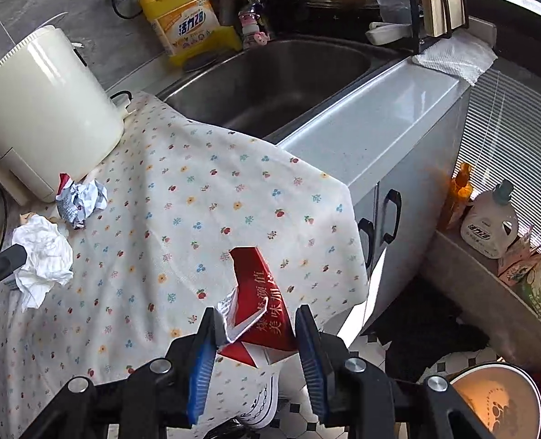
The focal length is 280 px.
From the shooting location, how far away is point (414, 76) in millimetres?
312

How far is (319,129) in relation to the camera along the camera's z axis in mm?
286

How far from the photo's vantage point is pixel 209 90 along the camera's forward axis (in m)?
0.526

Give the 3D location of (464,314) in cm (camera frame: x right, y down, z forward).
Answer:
(75.3, 34.2, 84.3)

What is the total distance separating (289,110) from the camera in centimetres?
57.5

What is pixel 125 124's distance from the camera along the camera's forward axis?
42.6 cm

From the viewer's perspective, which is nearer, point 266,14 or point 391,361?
point 266,14

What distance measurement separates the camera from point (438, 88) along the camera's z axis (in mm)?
288

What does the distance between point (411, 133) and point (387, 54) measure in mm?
201

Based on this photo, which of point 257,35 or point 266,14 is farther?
point 266,14

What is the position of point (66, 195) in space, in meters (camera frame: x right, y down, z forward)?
(-0.236, -0.033, 0.263)

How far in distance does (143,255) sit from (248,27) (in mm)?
410

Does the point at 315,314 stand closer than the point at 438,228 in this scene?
Yes

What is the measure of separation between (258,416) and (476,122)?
77.3cm

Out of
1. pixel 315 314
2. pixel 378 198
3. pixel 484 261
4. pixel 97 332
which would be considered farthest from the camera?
pixel 484 261

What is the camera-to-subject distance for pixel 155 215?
0.835ft

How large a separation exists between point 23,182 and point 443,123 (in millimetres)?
671

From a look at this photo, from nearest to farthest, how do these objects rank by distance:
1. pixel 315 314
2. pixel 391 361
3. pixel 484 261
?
pixel 315 314 < pixel 484 261 < pixel 391 361

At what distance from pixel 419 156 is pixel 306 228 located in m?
0.237

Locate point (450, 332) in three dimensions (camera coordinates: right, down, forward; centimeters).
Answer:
(69.9, 41.3, 85.1)

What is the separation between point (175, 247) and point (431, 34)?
1.424 feet

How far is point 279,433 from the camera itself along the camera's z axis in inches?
32.32

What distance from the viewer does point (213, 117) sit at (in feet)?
1.847
